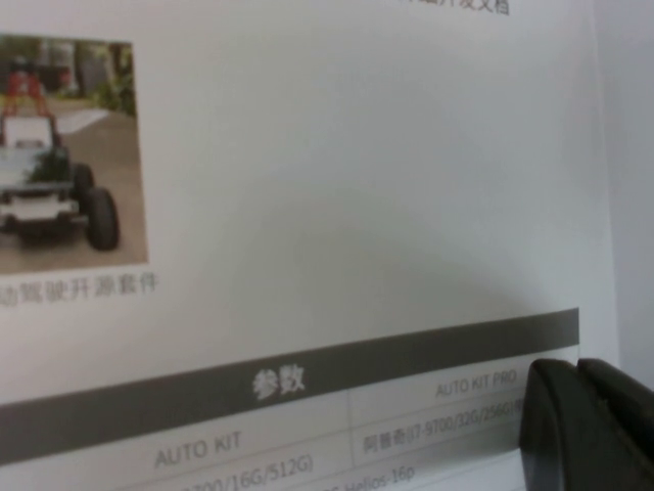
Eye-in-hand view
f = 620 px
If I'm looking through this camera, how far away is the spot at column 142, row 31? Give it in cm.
I'd say 8.9cm.
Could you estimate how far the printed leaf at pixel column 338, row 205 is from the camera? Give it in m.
Looks like 0.103m.
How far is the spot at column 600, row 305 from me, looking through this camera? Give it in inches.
I'd say 5.1in.
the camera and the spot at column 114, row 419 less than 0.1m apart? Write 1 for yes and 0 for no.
1
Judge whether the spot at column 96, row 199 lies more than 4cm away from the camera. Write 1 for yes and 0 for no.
1
